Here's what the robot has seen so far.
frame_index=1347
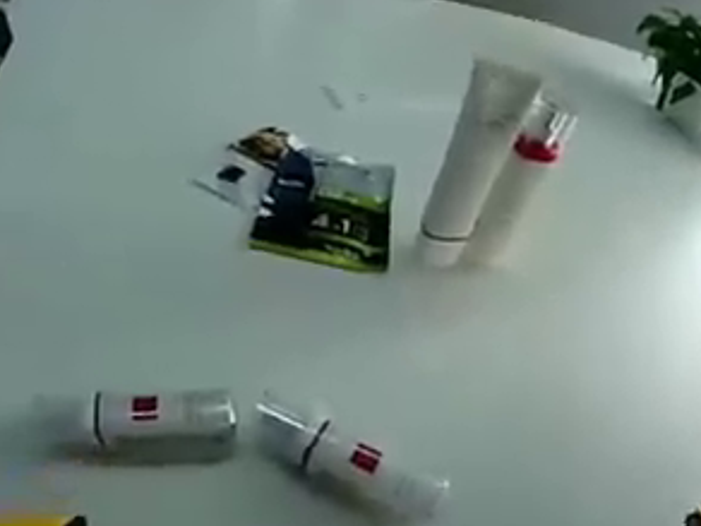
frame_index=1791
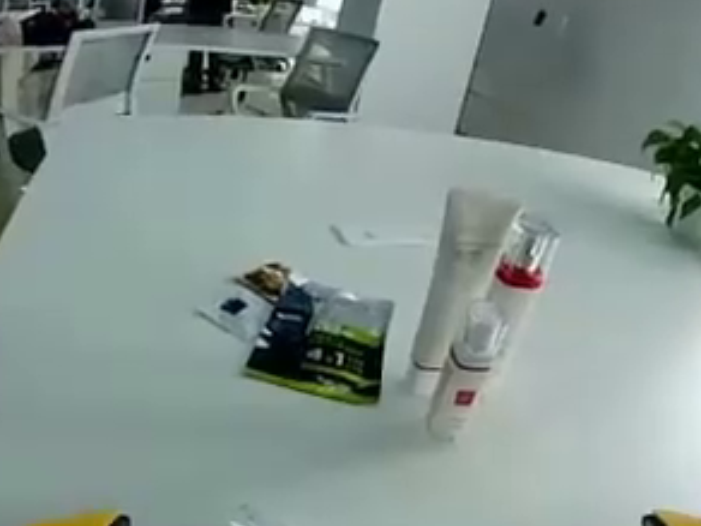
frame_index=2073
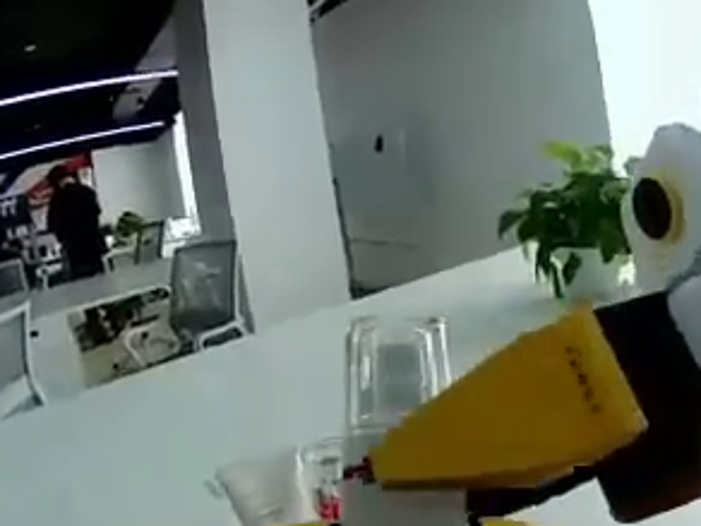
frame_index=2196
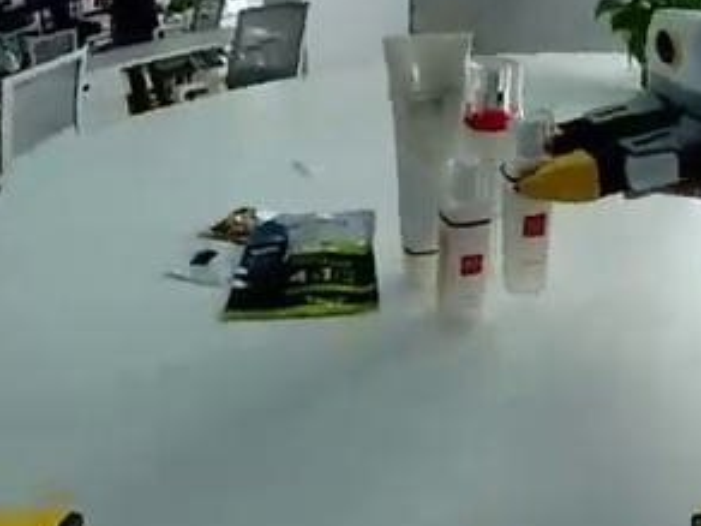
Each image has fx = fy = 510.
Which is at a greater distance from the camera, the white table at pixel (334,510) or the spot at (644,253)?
the spot at (644,253)
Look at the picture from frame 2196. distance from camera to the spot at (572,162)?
26.6 centimeters
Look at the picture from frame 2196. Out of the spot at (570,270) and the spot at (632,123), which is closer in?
the spot at (632,123)
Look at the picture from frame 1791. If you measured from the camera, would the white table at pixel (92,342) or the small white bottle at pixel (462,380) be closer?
the small white bottle
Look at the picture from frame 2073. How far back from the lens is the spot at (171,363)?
109.6 centimeters
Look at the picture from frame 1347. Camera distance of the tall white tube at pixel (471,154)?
35.6 centimeters
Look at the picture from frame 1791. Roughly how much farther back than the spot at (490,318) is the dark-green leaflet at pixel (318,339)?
13.0 centimeters
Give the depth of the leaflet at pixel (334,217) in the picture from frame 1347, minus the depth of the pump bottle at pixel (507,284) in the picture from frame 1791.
6.5 centimeters
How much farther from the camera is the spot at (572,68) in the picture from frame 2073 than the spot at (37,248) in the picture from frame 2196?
187.0 centimeters
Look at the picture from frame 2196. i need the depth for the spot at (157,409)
29.7 centimeters
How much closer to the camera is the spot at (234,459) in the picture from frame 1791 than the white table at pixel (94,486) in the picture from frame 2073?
27.7 centimeters
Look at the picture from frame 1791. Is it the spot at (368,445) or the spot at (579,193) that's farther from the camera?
the spot at (579,193)
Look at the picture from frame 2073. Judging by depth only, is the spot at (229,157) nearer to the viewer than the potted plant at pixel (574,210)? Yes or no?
no
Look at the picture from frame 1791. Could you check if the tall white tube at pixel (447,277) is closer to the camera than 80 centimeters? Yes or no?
yes
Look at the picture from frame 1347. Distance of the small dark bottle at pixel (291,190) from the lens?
46.4 centimeters
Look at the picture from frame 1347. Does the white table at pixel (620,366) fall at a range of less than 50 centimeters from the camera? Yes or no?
yes
